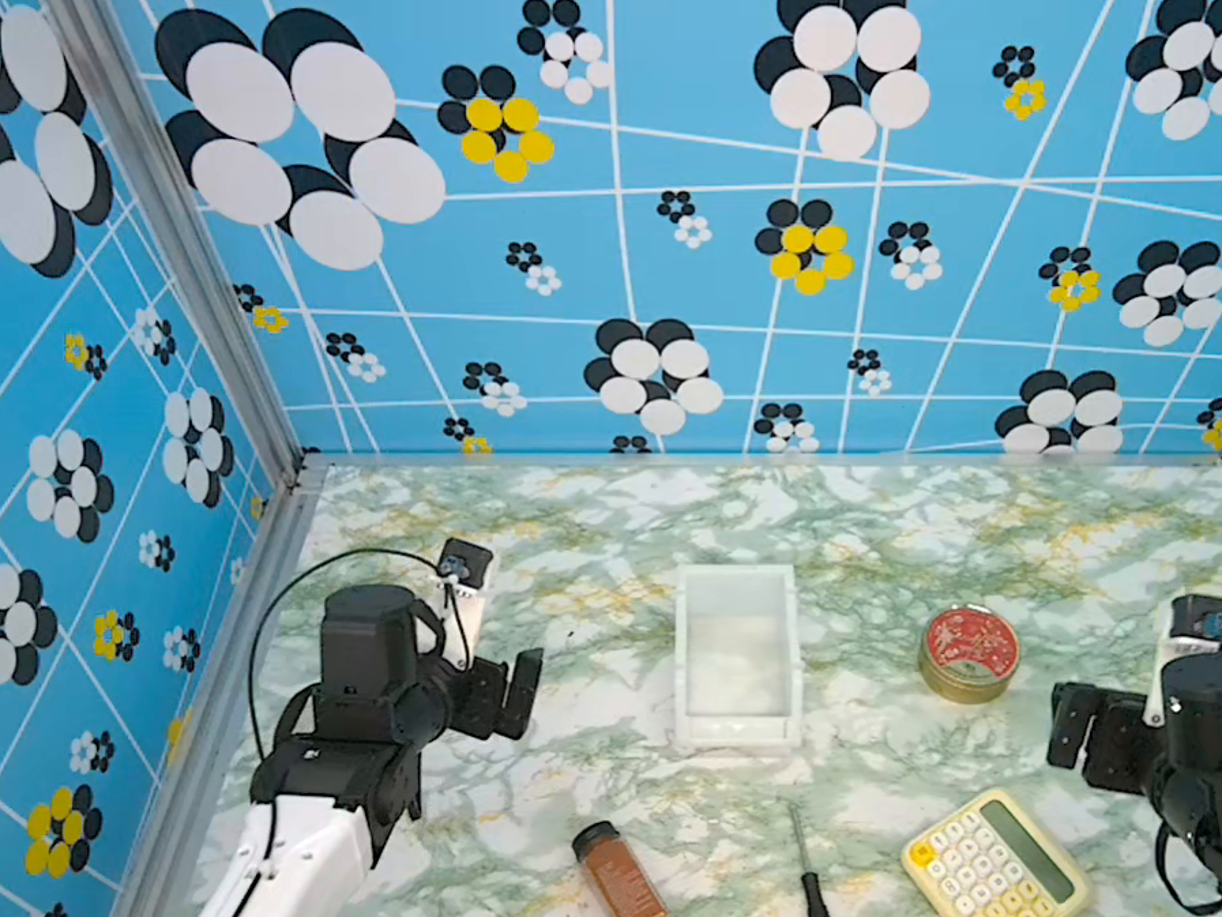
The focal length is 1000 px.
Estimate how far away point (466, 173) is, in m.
0.99
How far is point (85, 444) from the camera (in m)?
0.88
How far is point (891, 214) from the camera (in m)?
1.02
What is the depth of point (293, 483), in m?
1.23
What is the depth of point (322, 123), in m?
0.95
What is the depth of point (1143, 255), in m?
1.05
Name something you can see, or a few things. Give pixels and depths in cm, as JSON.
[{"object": "red gold round tin", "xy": [967, 654], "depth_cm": 100.4}, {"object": "white plastic bin", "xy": [736, 627], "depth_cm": 106.9}]
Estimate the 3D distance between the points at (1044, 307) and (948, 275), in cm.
11.9
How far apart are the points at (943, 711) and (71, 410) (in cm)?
84.8
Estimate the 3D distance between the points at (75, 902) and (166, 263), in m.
0.61
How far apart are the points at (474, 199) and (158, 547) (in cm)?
47.0
